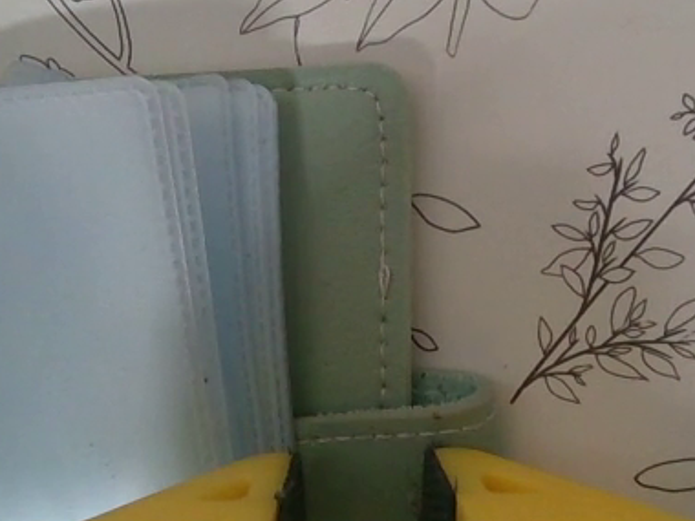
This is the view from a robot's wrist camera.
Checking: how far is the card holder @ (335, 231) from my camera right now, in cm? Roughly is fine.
9 cm
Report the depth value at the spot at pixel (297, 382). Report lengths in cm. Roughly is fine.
10 cm
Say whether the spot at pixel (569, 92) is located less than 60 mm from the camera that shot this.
no
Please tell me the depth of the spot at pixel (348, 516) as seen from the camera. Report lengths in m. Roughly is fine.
0.10 m
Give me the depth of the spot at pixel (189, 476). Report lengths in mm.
96 mm
